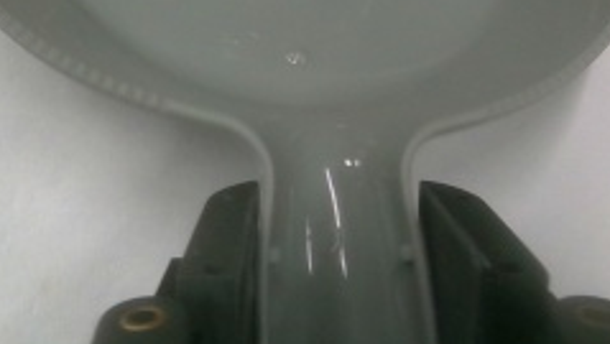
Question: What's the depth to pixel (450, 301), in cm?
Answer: 8.1 cm

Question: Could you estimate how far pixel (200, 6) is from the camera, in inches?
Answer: 5.2 in

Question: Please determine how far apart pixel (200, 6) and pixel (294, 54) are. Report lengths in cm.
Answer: 2.5 cm

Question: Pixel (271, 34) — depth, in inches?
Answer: 5.3 in

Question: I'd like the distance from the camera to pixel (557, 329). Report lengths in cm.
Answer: 6.4 cm

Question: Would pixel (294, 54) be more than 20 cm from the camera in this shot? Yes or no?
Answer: no

